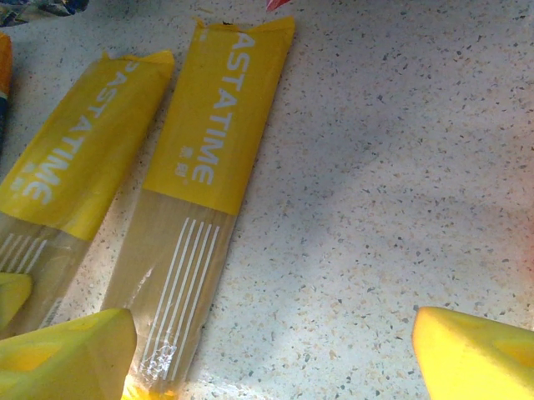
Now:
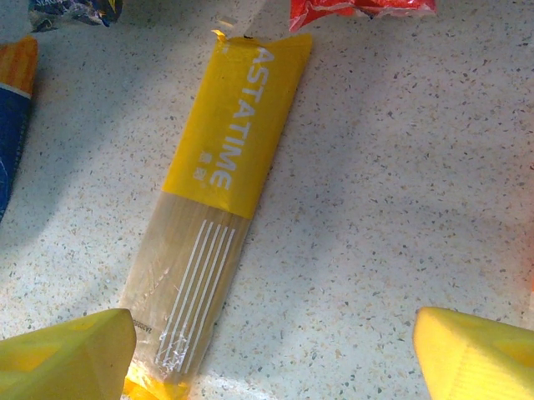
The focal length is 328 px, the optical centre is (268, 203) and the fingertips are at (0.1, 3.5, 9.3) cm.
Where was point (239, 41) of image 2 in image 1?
[218, 27]
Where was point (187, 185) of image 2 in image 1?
[168, 182]
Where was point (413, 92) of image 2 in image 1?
[404, 74]
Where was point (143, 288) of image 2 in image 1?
[125, 292]
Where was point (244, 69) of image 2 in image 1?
[223, 56]
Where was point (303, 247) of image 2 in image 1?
[292, 243]
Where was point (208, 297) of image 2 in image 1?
[193, 299]
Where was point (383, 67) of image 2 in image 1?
[371, 49]
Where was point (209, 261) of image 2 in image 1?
[192, 261]
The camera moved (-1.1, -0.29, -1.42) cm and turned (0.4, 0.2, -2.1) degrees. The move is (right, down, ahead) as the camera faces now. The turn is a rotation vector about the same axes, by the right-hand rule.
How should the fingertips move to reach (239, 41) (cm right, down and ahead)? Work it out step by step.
In image 1: (218, 27)
Lens distortion: small
Corrected for the turn = (218, 27) rotated by (-0.4, -0.2, 2.1) degrees = (223, 28)
Parallax in x = 223 - 239 = -16 px
Pixels from centre = 223 - 268 = -45 px
Depth = (focal length * move right - pixels from centre * move ahead) / parallax = (328 * (-1.1) - (-45) * (-1.42)) / (-16) = (-360.8 - 63.9) / (-16) = -424.7 / (-16) = 26.5 cm
Right of the camera: about -2.3 cm
Down from the camera: about -13.3 cm
Offset = (right, down, depth) - fingertips = (-2.3, -13.3, 26.5) - (0.1, 3.5, 9.3) = (-2.4, -16.8, 17.2) cm
Would closing now pinch that exact spot? no
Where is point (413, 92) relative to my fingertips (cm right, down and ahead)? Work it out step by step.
In image 1: (404, 74)
Lens distortion: small, but the parallax is too slight for a reliable depth
Estimated depth: about 24.5 cm
Right of the camera: about 11.0 cm
Down from the camera: about -8.4 cm
Offset = (right, down, depth) - fingertips = (11.0, -8.4, 24.5) - (0.1, 3.5, 9.3) = (10.9, -11.9, 15.2) cm
Would closing now pinch that exact spot? no
